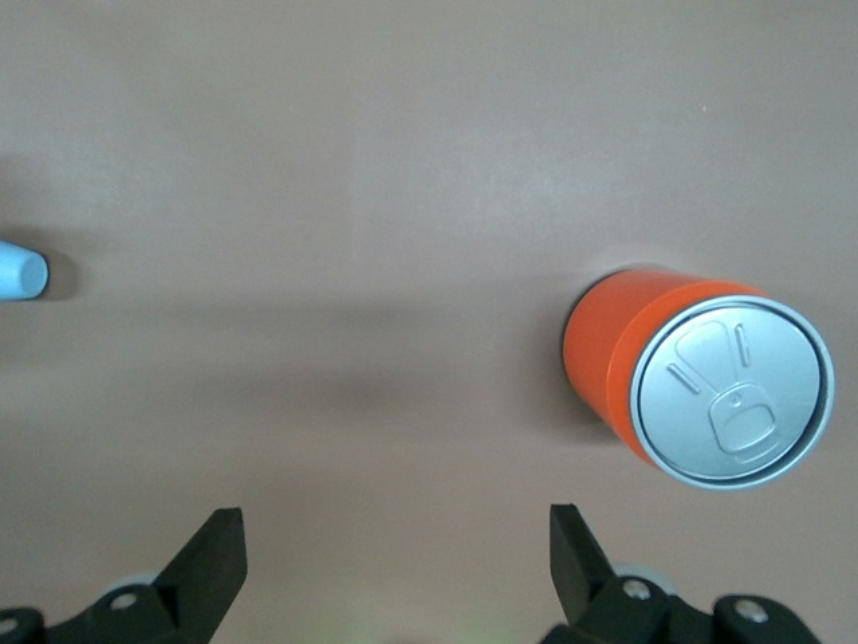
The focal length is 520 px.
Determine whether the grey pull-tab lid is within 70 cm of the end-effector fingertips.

yes

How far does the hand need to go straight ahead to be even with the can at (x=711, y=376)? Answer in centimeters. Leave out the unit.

25.1

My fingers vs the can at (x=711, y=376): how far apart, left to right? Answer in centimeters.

right by 23.9

